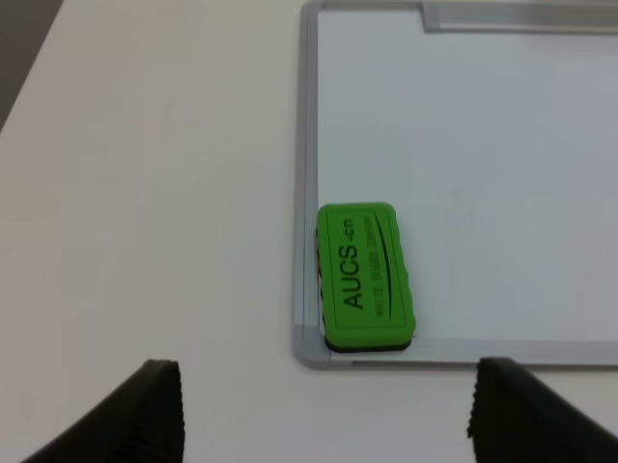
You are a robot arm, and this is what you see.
Operator: Tell me the distance from the viewpoint to the green eraser at (366, 278). A rough figure will do. Tell me briefly.
Robot: The depth is 16 inches.
Operator: Distance from camera to the point at (314, 421): does it exceed 7 inches? (yes/no)
Robot: Yes.
Operator: Which is farther out, the point at (595, 198) or the point at (212, 352)? Tell me briefly.
Robot: Farther: the point at (595, 198)
Operator: Is the point at (342, 92) further away from the camera than the point at (323, 219)? (yes/no)
Robot: Yes.
Operator: What distance is the point at (201, 141) from the camera at? A rough figure will do. Tell me briefly.
Robot: The depth is 20 inches.
Operator: Q: distance between the point at (342, 92) and the green eraser at (366, 278)? A rough figure will do. Tell me briefly.
Robot: About 8 inches.
